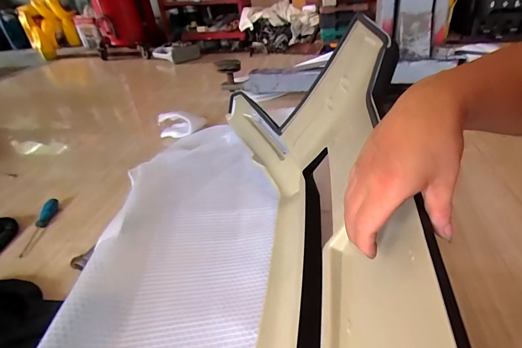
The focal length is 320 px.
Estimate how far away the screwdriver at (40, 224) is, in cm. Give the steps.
Edge pixels: (59, 205), (18, 256)
Physical size parallel to the image plane ≈ 15.9 cm
Size in pixels = √((59 − 18)² + (256 − 205)²) = 65 px
Depth = focal length × physical size ÷ size in pixels = 320 × 15.9 ÷ 65 = 78.3 cm
